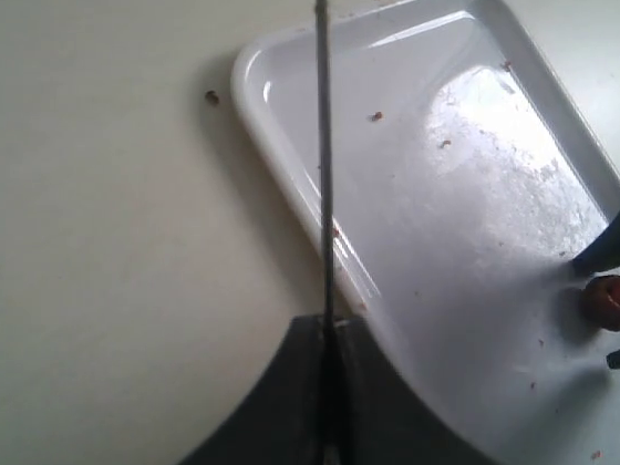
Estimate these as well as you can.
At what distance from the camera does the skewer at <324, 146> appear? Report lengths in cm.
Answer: It's roughly 23.2 cm from the lens.
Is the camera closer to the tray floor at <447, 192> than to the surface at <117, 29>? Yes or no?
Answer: No.
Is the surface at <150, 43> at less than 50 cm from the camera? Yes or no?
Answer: Yes.
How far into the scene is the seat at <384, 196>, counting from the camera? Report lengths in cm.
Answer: I'd need a view that shows the seat, and this one doesn't.
